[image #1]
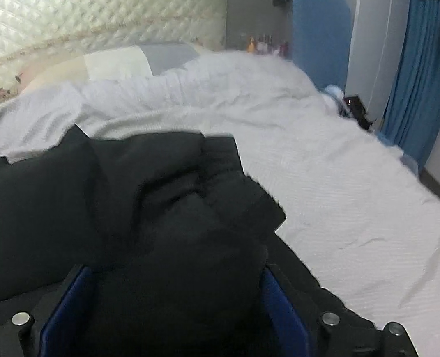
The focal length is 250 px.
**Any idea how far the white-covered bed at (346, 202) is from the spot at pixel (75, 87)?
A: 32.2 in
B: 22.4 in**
B: 22.4 in

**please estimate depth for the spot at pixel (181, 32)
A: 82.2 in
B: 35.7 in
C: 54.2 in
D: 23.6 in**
B: 35.7 in

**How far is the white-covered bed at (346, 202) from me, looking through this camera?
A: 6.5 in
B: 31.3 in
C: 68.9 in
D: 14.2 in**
D: 14.2 in

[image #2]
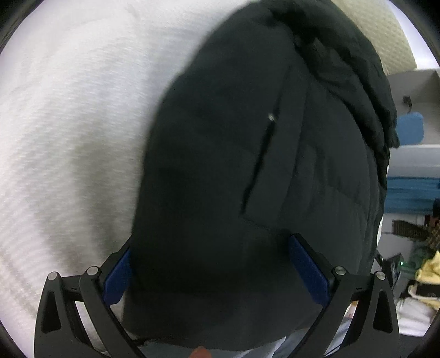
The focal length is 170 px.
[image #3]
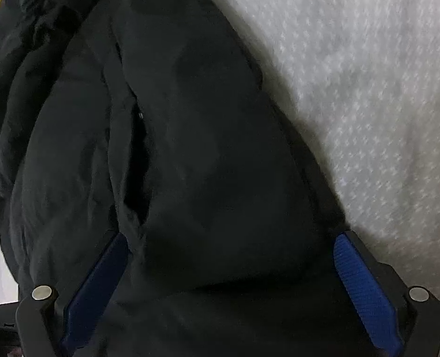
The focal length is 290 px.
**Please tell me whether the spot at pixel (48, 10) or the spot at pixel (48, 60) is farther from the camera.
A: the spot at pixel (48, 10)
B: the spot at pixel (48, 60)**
B: the spot at pixel (48, 60)

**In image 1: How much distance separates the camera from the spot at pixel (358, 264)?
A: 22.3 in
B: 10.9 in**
B: 10.9 in

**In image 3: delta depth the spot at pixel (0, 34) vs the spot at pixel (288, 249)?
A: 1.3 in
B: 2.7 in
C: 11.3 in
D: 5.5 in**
D: 5.5 in

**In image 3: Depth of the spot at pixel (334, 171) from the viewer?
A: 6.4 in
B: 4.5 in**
B: 4.5 in

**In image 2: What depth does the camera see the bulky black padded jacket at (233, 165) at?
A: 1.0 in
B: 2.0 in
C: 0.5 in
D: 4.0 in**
D: 4.0 in

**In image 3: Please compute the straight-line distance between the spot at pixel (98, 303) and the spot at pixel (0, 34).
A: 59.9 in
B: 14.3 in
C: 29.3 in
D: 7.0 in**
B: 14.3 in

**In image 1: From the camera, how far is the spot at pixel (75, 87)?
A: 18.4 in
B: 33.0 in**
A: 18.4 in

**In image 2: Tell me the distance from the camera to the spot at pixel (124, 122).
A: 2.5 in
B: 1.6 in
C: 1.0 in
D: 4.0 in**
D: 4.0 in

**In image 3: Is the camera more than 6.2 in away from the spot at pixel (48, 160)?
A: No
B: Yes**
B: Yes

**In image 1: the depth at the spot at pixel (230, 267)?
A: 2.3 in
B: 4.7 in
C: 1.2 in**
B: 4.7 in

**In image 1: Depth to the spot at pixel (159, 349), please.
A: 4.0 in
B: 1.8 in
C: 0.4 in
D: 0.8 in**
A: 4.0 in

